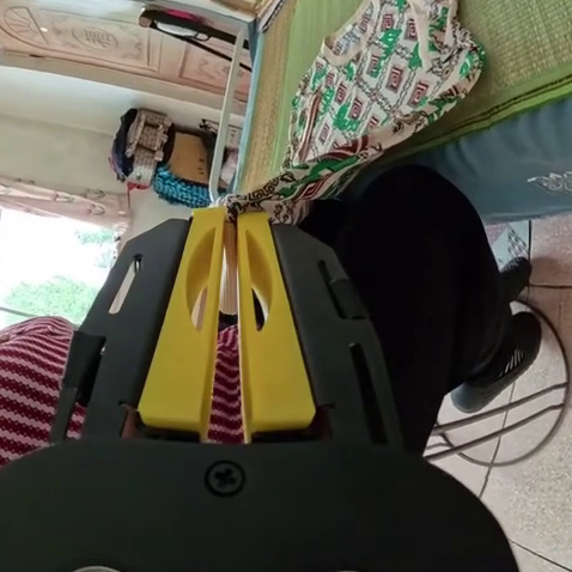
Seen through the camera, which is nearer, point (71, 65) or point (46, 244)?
point (71, 65)

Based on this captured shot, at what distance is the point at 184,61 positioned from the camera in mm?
1953

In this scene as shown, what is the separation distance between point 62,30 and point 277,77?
5.805 feet

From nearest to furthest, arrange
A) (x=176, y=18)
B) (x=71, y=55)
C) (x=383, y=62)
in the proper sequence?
(x=383, y=62)
(x=176, y=18)
(x=71, y=55)

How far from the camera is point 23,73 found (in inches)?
74.86

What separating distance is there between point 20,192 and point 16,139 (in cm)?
64.6

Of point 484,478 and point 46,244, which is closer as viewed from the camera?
point 484,478

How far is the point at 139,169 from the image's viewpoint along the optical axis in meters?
2.662

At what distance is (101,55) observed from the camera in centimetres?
185.0

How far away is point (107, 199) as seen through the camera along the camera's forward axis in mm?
3184

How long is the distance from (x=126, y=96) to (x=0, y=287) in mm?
2785

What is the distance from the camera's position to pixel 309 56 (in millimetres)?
863

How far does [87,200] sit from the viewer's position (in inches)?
120.47

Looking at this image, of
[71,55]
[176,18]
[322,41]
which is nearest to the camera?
[322,41]

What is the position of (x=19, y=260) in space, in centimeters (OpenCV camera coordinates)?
(-307.8, -17.7, 316.2)

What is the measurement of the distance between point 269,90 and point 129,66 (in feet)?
5.518

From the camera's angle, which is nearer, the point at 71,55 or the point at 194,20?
the point at 194,20

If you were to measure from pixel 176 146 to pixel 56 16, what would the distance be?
158.1 cm

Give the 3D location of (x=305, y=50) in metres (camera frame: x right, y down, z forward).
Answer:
(0.085, -0.714, 0.885)

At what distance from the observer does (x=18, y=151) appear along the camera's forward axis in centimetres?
275.8

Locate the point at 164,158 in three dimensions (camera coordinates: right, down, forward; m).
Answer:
(-1.089, -1.136, 2.767)

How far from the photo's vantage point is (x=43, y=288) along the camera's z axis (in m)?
3.305

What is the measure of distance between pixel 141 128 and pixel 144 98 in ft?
0.874
